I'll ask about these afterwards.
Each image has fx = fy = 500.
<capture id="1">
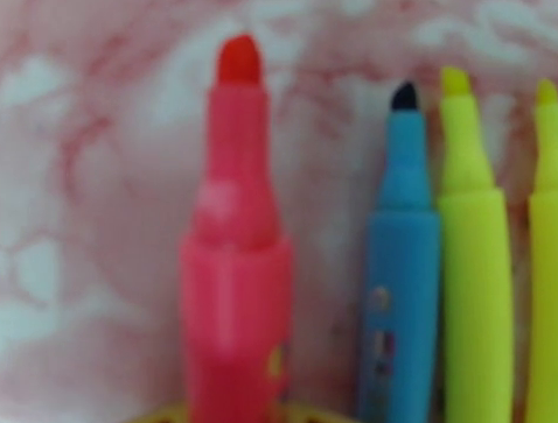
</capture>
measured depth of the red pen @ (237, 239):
6.2 centimetres
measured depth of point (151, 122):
9.9 centimetres
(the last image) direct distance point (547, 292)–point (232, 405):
7.2 centimetres
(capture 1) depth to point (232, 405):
6.5 centimetres
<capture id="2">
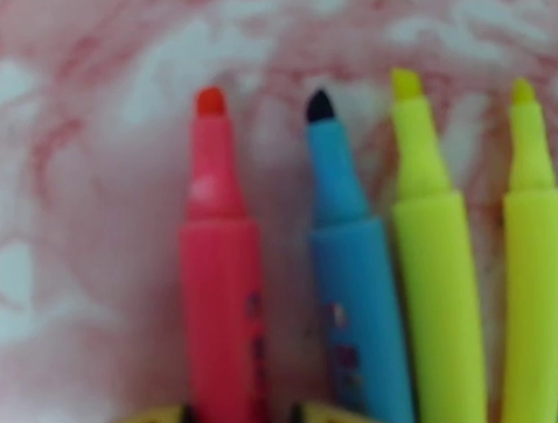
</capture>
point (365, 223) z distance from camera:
8.9 centimetres
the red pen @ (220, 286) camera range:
8.6 centimetres
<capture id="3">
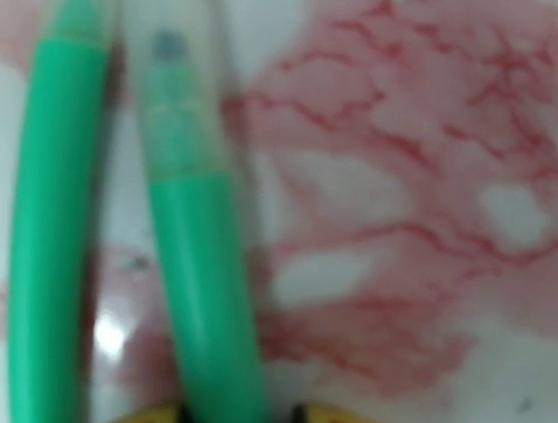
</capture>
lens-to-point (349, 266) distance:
9.3 centimetres
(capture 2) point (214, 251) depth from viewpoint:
8.7 centimetres
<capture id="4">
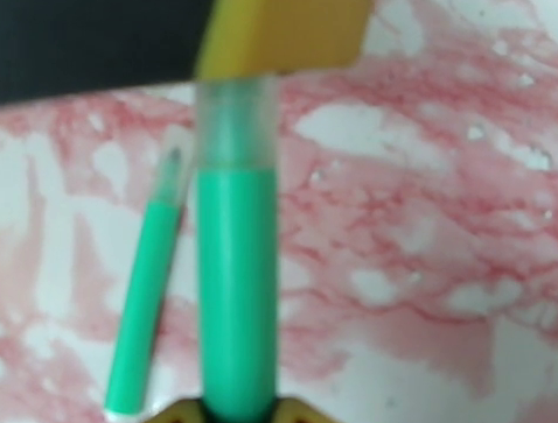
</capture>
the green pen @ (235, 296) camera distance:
8.0 centimetres
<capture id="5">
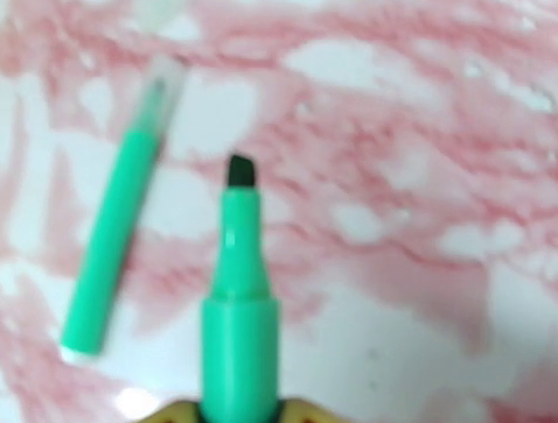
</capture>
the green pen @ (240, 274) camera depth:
8.5 centimetres
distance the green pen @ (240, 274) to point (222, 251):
0.6 centimetres
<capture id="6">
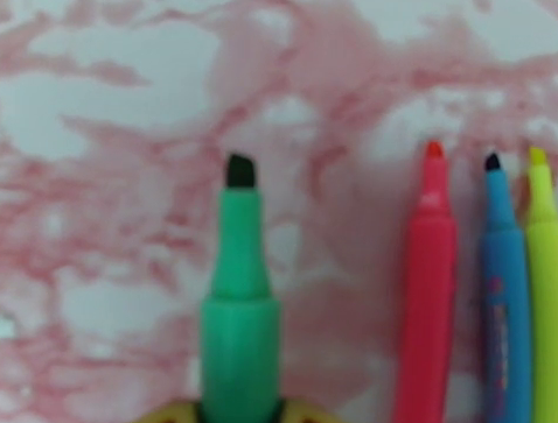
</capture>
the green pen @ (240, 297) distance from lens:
8.5 centimetres
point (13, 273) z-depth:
14.4 centimetres
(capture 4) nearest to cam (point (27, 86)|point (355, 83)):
Point (27, 86)
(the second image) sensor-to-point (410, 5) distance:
10.5 centimetres
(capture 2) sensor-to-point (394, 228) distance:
10.2 centimetres
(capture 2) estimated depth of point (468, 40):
10.6 centimetres
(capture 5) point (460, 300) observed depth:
15.2 centimetres
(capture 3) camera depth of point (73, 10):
8.3 centimetres
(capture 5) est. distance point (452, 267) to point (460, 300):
1.1 centimetres
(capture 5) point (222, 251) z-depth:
8.7 centimetres
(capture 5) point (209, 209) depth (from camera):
18.5 centimetres
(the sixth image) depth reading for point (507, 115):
16.0 centimetres
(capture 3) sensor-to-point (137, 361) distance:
9.4 centimetres
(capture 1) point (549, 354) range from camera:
9.2 centimetres
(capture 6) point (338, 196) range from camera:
15.3 centimetres
